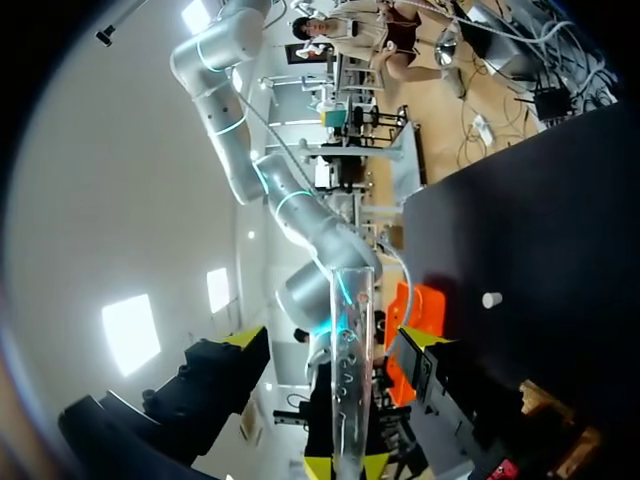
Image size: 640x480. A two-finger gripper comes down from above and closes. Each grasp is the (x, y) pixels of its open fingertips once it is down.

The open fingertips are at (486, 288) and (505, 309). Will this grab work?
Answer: Yes

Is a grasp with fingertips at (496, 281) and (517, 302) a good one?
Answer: No

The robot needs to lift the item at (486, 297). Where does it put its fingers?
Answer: [[494, 284], [497, 313]]

